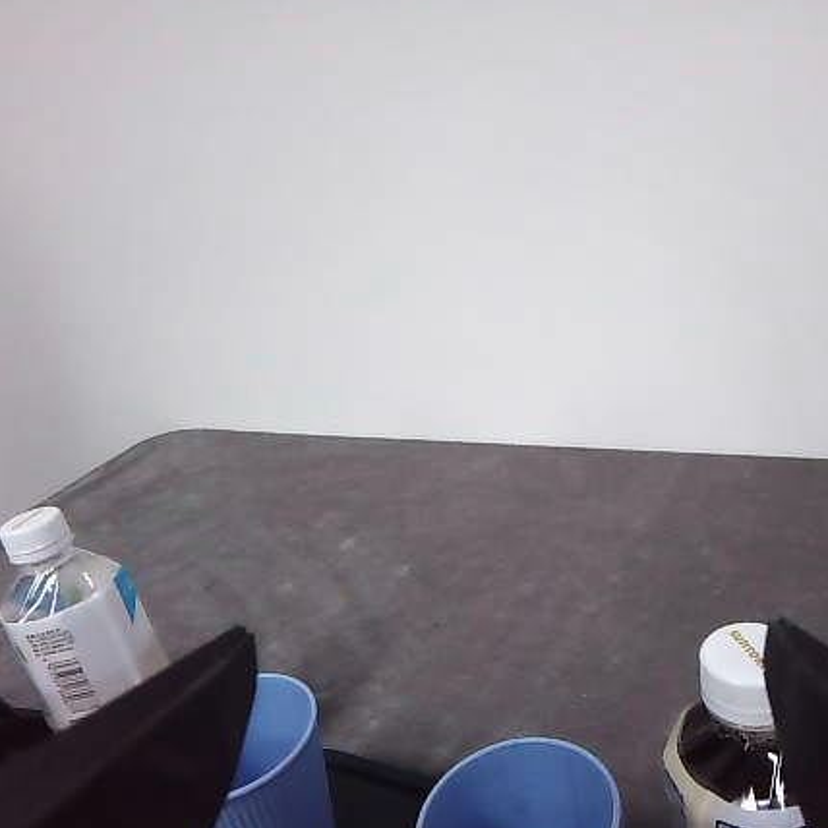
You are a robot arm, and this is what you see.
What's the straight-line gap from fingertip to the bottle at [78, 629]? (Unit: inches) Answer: 15.2 in
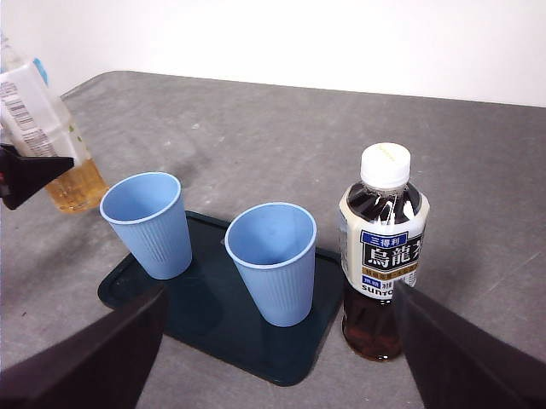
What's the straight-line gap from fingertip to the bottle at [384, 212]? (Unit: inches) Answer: 5.8 in
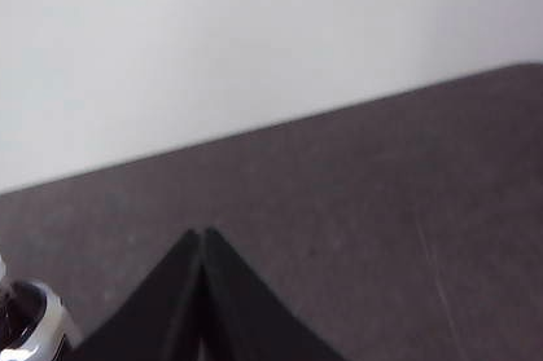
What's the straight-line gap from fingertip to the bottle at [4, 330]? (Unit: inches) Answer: 6.2 in
